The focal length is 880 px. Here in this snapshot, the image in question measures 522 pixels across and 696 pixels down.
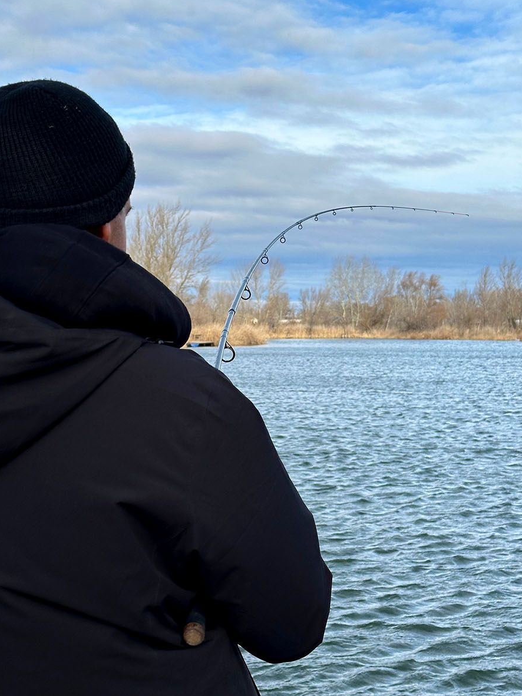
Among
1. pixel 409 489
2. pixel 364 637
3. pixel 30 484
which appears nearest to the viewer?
pixel 30 484

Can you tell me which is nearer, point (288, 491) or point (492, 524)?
point (288, 491)

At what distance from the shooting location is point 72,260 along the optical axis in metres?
1.13

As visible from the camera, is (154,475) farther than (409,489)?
No

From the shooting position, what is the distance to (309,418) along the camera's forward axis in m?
16.1

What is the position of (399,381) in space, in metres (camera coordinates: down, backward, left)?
(1.00, -26.52, -4.19)

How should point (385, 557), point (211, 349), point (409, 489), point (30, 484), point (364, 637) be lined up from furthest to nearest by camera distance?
point (211, 349) → point (409, 489) → point (385, 557) → point (364, 637) → point (30, 484)

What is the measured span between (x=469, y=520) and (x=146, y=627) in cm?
733

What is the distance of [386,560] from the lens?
22.0 feet

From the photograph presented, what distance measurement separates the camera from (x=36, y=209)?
124cm

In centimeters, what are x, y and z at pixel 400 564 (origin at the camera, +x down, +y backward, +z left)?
(164, -660, -105)

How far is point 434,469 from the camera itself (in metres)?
10.7

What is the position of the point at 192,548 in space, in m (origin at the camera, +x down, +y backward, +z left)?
(0.26, -1.13, 0.09)

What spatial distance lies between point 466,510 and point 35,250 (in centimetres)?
783

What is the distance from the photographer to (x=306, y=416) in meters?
16.4

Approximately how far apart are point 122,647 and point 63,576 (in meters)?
0.12

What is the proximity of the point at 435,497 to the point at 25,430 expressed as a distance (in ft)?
27.4

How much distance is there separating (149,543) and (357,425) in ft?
46.4

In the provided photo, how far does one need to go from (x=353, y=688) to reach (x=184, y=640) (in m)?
3.63

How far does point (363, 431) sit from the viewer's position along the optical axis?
46.6 ft

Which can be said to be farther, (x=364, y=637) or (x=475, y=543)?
(x=475, y=543)

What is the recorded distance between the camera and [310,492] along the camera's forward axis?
9.35 metres

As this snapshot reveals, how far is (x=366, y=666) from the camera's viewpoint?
15.6 feet
